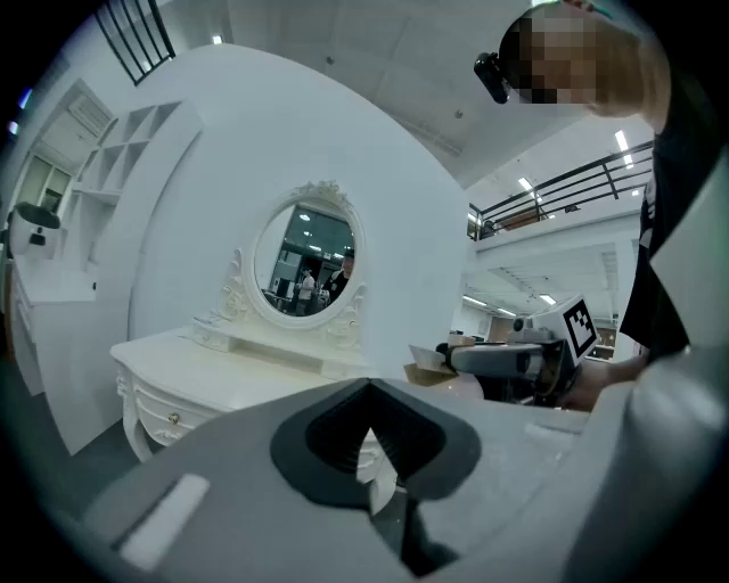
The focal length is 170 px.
Q1. Please determine how far apart the spot at pixel x=497, y=185 and the spot at pixel x=351, y=295 are. Measure in mm.
A1. 5638

Q2. Tell me how far it is between the spot at pixel x=257, y=227 and the spot at pixel x=382, y=366. Measure in mm.
A2. 892

Q3. Would you say the spot at pixel x=382, y=366 is behind the spot at pixel x=257, y=227, depth-wise, from the camera's view?
A3. Yes.

Q4. Estimate the distance between the camera and the spot at pixel x=210, y=284. Measure in mm.
A4. 619

Q5. Compute the norm of the vector from the spot at pixel x=210, y=284 to the spot at pixel x=416, y=298. Measure in mm.
A5. 1016

Q6. Are the camera and the spot at pixel x=351, y=295 separated by more than 500 millimetres?
A6. Yes.

Q7. Which object lies further away from the lens, the spot at pixel x=497, y=185 or the spot at pixel x=416, y=298?
A7. spot at pixel x=497, y=185

